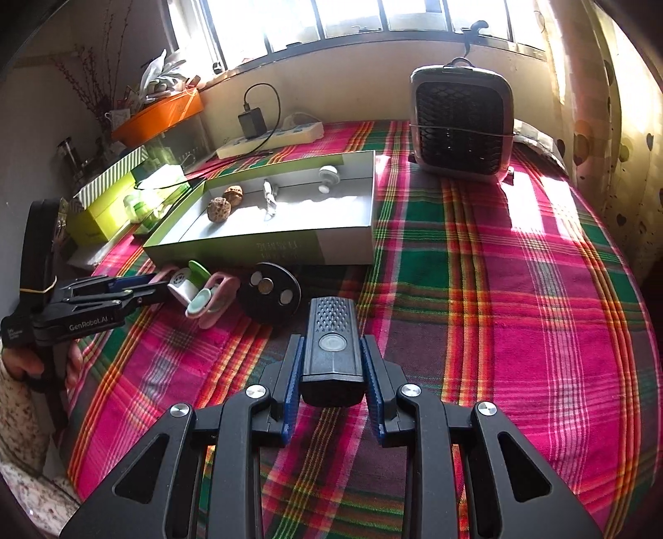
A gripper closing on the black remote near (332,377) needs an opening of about 0.023m.
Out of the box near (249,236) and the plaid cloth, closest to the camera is the plaid cloth.
